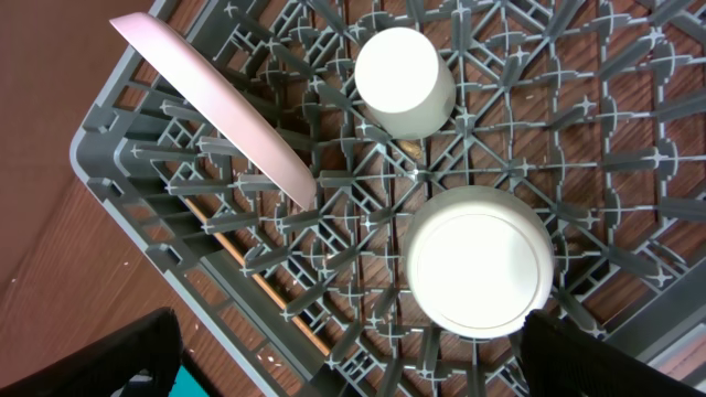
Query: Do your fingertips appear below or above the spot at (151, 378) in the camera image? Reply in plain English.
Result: The fingertips appear above the spot at (151, 378) in the camera image.
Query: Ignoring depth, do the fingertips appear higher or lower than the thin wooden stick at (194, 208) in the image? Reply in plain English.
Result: The fingertips are lower in the image.
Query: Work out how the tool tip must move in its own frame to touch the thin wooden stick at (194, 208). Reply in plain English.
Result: You'd move 17.9 cm to the left, 11.0 cm down and 29.2 cm forward.
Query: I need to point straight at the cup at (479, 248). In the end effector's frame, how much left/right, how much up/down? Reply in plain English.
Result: The alignment correction needed for the cup at (479, 248) in the gripper's frame is 8.9 cm to the right and 6.4 cm down.
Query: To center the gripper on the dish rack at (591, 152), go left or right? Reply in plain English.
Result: From what I can see, right.
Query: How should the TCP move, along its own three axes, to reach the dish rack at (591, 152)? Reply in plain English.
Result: The hand-frame displacement from the fingertips to the dish rack at (591, 152) is 20.8 cm to the right, 2.1 cm down and 22.5 cm forward.
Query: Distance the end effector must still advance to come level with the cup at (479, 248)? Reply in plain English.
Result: The cup at (479, 248) is 13.9 cm ahead.
